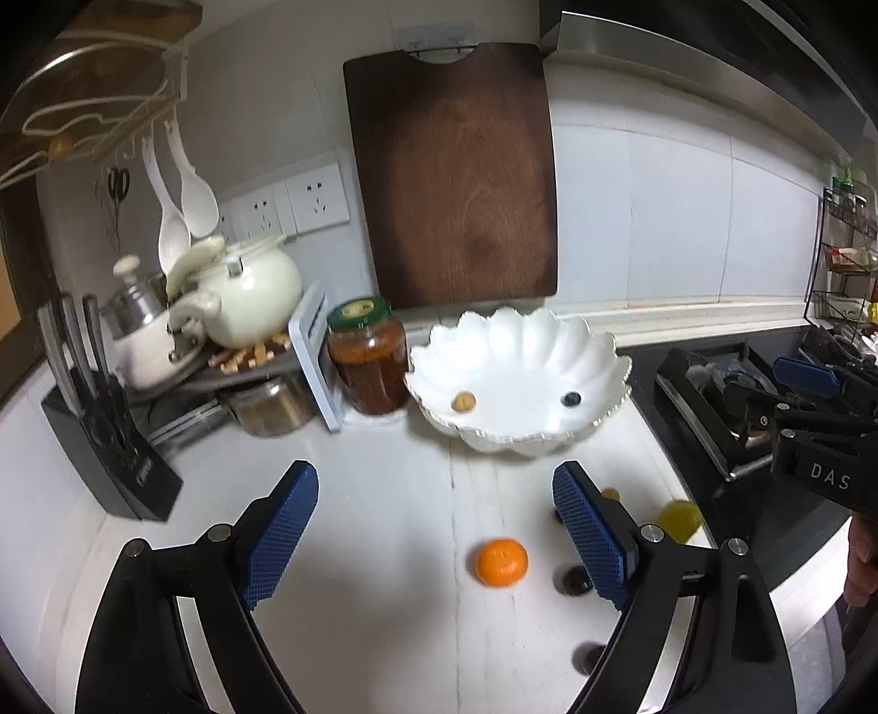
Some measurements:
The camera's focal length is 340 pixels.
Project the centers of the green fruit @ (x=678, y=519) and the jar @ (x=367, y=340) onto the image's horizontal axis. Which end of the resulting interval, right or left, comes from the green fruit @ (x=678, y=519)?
right

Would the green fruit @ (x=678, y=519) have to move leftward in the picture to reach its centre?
yes

